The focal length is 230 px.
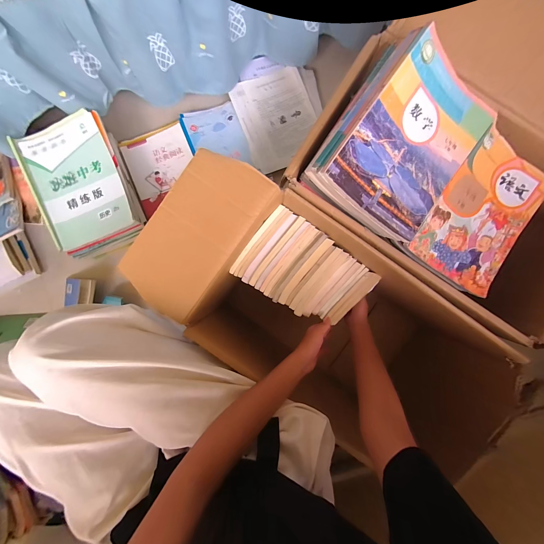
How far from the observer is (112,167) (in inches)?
22.67

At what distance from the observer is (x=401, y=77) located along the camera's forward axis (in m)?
0.35

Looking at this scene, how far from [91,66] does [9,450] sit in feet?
2.39

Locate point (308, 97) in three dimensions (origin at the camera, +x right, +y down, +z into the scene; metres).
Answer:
(0.107, -0.510, 0.685)

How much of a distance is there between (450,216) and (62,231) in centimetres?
85.7

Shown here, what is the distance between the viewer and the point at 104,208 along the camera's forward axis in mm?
576

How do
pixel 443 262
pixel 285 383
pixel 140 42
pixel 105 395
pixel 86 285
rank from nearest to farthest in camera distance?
pixel 105 395 → pixel 285 383 → pixel 443 262 → pixel 140 42 → pixel 86 285

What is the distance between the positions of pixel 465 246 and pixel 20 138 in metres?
1.03

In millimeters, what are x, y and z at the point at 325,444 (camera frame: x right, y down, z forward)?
(81, 261, 356)

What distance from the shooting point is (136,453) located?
36.6 centimetres

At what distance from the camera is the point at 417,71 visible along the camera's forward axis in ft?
1.18

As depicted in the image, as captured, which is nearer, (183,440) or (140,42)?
(183,440)

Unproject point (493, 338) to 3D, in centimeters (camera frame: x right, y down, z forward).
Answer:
(37.7, 11.4, 40.0)

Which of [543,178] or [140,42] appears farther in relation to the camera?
[140,42]

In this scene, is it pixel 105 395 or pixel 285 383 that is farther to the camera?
pixel 285 383

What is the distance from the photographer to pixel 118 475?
347 mm

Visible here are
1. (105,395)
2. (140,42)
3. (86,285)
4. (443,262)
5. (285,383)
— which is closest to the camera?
(105,395)

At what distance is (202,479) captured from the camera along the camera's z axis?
258 mm

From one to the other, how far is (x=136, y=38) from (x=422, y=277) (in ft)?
2.40

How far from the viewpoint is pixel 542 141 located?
0.45 m

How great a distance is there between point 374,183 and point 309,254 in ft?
0.56

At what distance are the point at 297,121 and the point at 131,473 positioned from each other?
0.87 meters

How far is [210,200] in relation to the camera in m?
0.39
